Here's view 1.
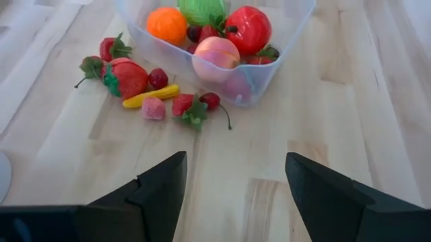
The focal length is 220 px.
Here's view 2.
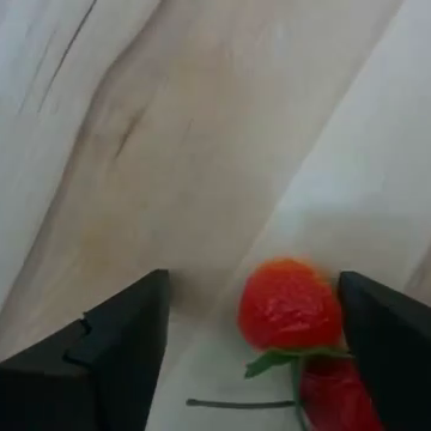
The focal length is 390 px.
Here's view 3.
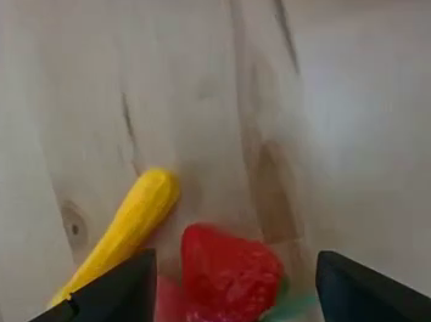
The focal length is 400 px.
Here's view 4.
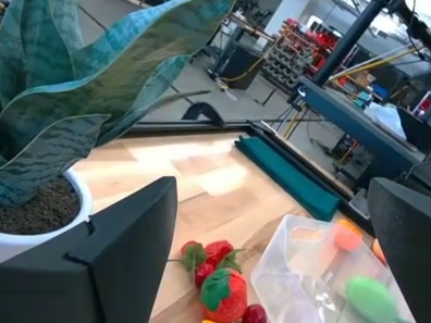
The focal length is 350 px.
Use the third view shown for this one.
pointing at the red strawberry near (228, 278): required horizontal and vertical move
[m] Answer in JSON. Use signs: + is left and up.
{"left_m": 0.002, "up_m": -0.006}
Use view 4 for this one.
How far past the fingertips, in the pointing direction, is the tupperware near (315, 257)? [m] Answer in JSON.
{"estimate_m": 0.322}
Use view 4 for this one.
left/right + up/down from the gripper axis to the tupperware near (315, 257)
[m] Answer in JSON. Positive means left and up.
{"left_m": -0.094, "up_m": -0.293}
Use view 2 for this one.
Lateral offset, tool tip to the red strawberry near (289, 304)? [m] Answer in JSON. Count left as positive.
{"left_m": -0.007}
